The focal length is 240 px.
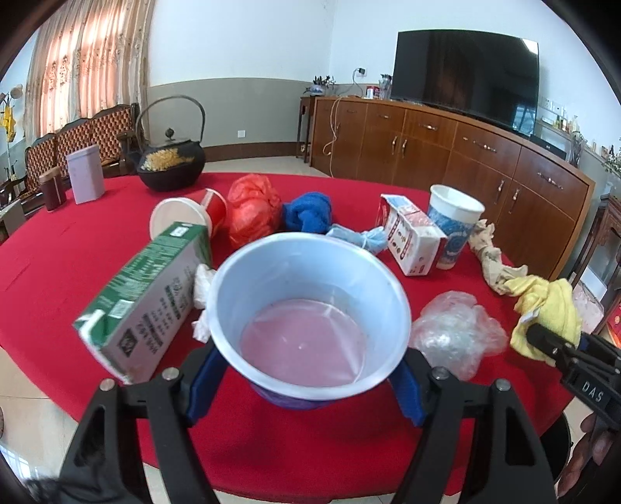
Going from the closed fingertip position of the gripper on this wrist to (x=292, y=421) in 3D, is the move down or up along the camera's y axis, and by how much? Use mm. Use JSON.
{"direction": "down", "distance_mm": 56}

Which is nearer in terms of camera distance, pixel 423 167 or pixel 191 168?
pixel 191 168

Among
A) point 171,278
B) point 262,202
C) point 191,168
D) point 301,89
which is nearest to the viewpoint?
point 171,278

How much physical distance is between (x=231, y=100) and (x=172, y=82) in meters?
0.696

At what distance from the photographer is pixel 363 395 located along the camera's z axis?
0.130 m

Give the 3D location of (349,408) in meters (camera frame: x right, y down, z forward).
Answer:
(0.028, 0.087, 0.123)

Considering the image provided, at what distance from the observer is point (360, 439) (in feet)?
0.349

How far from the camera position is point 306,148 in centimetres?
232.6

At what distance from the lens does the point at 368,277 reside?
0.369 feet

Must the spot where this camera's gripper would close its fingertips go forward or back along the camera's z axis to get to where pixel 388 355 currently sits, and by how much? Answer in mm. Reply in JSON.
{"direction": "back", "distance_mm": 50}

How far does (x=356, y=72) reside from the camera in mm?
1763

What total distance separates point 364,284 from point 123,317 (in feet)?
0.430

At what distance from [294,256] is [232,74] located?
269.1 cm

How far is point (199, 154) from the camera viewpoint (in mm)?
390

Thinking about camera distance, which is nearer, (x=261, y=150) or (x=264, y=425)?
(x=264, y=425)

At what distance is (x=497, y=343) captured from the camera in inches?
4.42

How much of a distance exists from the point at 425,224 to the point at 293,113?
2.700 m

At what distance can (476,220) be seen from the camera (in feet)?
0.667

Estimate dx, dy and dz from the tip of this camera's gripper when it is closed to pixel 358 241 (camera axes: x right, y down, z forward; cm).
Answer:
(5.4, -5.7, 9.7)

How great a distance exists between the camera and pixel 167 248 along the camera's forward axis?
153mm

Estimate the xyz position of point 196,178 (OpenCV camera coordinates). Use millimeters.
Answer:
(-215, -174, 421)

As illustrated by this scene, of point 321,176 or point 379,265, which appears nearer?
point 379,265

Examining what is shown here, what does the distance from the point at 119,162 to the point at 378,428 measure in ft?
7.280

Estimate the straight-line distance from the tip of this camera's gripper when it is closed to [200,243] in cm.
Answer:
10.6

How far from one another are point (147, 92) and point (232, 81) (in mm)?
912

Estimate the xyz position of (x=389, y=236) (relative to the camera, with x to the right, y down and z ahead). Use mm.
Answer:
(103, -34, 273)

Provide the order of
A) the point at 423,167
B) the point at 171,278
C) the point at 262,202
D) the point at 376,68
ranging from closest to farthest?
the point at 171,278
the point at 262,202
the point at 423,167
the point at 376,68
